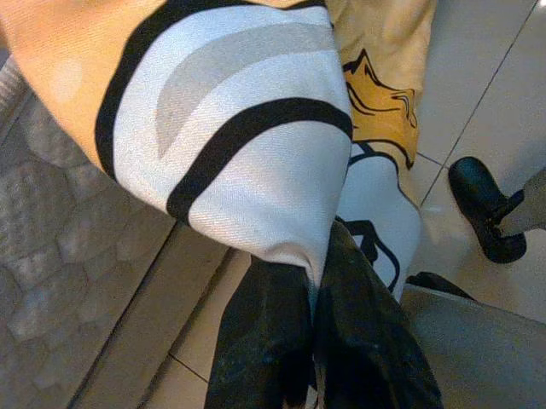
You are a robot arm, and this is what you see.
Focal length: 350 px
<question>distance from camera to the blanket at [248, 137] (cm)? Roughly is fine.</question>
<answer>Approximately 7cm.</answer>
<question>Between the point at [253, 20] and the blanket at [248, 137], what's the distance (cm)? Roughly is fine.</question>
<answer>Approximately 3cm.</answer>
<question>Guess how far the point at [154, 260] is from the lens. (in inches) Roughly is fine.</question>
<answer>Approximately 15in.</answer>
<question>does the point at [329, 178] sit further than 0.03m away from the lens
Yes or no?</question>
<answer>Yes.</answer>
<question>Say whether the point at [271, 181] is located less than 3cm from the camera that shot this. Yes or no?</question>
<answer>No.</answer>
